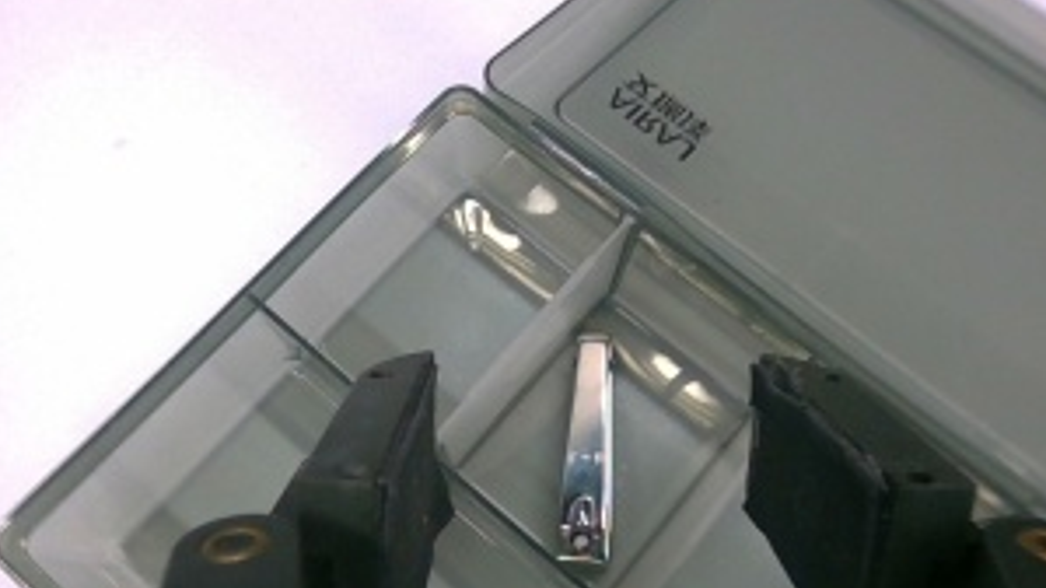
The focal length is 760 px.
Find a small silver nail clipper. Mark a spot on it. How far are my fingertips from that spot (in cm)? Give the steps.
Where the fingertips would meet: at (590, 410), depth ~ 11.2 cm
Small silver nail clipper: at (585, 502), depth ~ 17.7 cm
Forward = object depth - fingertip depth = 17.7 - 11.2 = 6.5 cm
Right of the fingertips ~ 0.4 cm
Down from the fingertips ~ 2.5 cm
Distance = sqrt(forward**2 + right**2 + down**2) = sqrt(6.5**2 + 0.4**2 + 2.5**2) = 7.0 cm
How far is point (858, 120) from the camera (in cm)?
20.7
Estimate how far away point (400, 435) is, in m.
0.08
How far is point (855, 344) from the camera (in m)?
0.18
